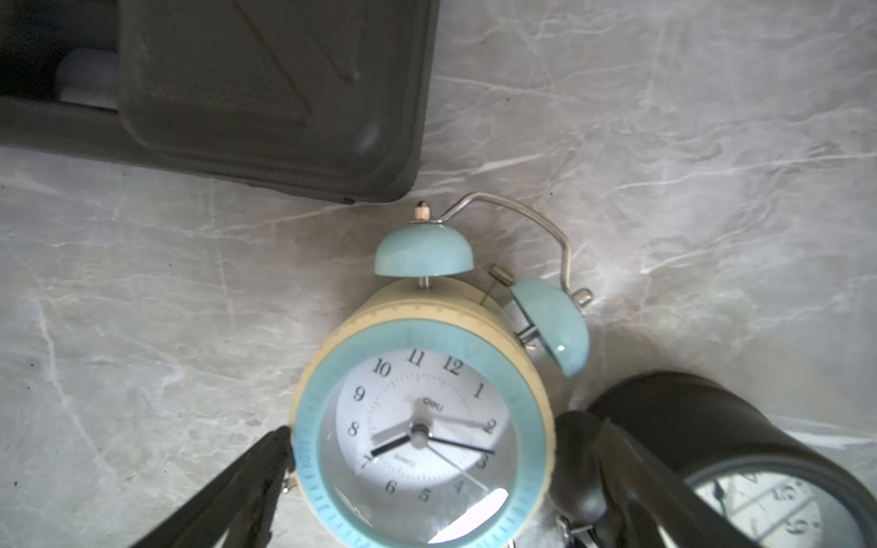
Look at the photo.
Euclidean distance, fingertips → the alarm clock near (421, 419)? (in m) 0.010 metres
